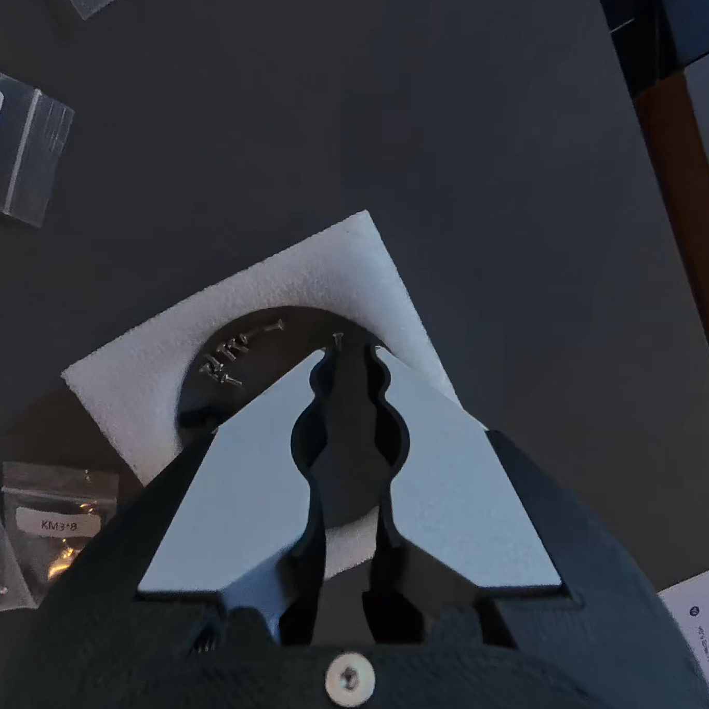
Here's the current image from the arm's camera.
Input: Quick one: depth of pixel <350, 606> (centimetres)?
Output: About 18 centimeters.
Input: Quick one: pixel <14, 569> or pixel <75, 588>, which is farther out from the camera?
Output: Pixel <14, 569>.
Input: Give an estimate of the distance between pixel <75, 588> and pixel <456, 24>. Answer in centimetres.
Output: About 19 centimeters.
Input: From the camera, how far is pixel <456, 24> (centimetres)?
Output: About 15 centimeters.
Input: distance from camera to pixel <33, 566> (centimetres)?
Output: About 16 centimeters.
Input: I want to know how far pixel <26, 620> is from the camera. Answer in centimetres.
Output: About 16 centimeters.
Input: Estimate the camera's range to pixel <34, 257>. Answer in centimetres.
Output: About 15 centimeters.
